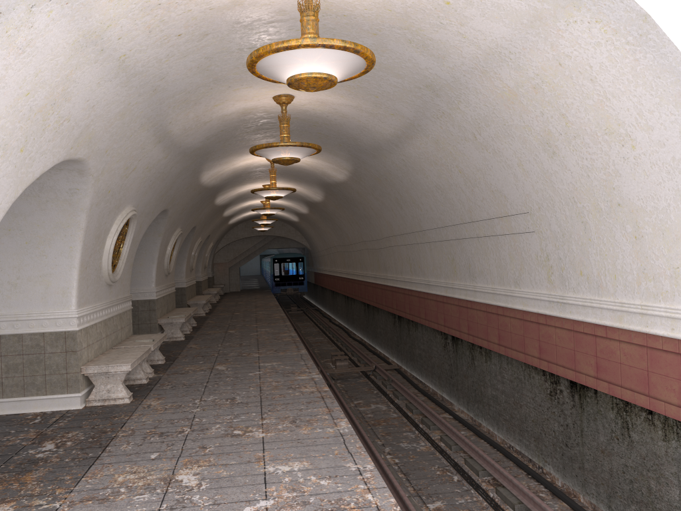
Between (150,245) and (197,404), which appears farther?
(150,245)

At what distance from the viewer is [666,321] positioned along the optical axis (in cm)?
490

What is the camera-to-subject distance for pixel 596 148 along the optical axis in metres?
5.16

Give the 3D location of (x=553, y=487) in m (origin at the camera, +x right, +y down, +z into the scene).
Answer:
(2.40, 2.61, 6.65)

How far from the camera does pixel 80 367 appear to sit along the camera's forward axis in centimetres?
739

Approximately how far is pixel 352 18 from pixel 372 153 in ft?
15.8

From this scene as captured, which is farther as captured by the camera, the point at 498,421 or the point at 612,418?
the point at 498,421

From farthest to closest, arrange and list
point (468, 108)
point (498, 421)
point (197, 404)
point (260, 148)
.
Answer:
point (498, 421), point (260, 148), point (197, 404), point (468, 108)

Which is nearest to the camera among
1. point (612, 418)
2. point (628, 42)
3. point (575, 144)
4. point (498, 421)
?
point (628, 42)

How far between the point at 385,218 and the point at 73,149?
28.1ft

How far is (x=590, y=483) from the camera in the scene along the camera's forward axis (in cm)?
633

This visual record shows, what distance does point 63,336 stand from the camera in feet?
24.0

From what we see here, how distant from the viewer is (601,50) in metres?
4.30

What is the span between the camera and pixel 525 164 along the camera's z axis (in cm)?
640

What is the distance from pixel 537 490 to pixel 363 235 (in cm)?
1068

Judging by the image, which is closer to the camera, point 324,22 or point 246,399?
point 324,22

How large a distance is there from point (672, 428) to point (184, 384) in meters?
6.19

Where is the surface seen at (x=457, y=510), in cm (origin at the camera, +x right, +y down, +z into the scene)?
(132, 285, 662)

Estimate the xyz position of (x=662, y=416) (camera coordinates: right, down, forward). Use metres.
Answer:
(2.82, 1.41, 5.16)

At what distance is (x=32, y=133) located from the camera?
4672 millimetres

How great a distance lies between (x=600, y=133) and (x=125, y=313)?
8048 millimetres

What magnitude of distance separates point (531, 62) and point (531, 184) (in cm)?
181

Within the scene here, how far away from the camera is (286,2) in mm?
5193
